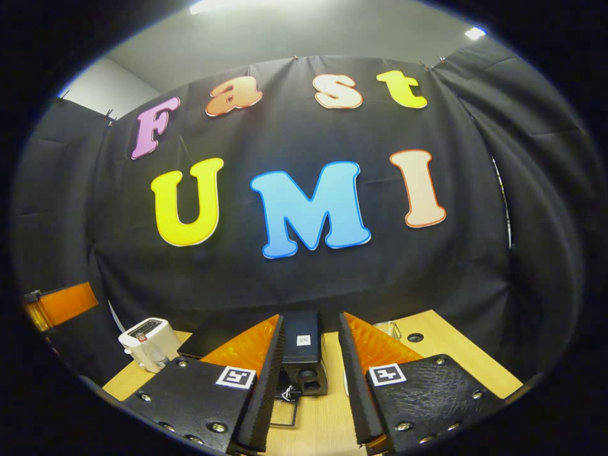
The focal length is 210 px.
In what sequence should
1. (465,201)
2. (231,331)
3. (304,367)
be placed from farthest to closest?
(465,201) > (231,331) > (304,367)

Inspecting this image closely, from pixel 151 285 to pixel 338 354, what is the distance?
2.522 ft

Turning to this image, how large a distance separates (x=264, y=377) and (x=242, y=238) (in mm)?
591

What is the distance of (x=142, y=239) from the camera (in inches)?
24.31

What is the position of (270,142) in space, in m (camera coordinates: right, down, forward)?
(-0.112, -0.327, 0.621)

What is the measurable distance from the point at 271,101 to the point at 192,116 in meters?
0.332

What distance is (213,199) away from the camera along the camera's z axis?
2.021ft

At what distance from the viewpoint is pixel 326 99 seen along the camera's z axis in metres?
0.630

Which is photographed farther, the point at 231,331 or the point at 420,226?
the point at 420,226

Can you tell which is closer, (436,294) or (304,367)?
(304,367)

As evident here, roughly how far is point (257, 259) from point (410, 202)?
1.821 ft

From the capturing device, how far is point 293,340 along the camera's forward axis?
15.35 inches

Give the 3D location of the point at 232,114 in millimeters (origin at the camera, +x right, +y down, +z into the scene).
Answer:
(-270, -484, 613)

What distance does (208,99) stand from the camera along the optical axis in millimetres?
612

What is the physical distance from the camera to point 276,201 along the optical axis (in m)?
0.625

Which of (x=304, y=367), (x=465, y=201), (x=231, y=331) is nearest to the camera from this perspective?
(x=304, y=367)

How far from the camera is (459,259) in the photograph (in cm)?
61.6

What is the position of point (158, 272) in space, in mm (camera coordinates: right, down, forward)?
(-571, 191, 628)

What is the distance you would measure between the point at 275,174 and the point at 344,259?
378 mm

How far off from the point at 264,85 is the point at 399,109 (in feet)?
1.828

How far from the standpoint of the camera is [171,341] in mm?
485

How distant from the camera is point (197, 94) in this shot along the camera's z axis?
614mm
